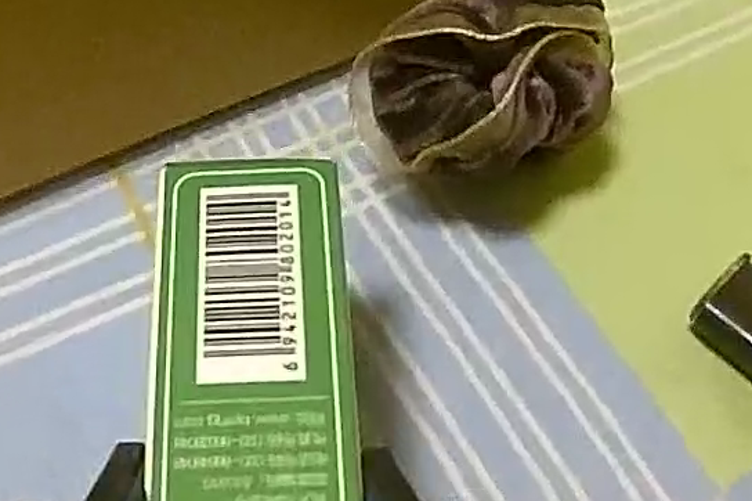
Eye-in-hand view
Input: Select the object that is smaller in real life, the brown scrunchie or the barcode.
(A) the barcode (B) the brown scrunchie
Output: A
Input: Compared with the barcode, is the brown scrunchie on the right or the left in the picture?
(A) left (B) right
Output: B
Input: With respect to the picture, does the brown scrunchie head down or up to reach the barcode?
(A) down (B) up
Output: A
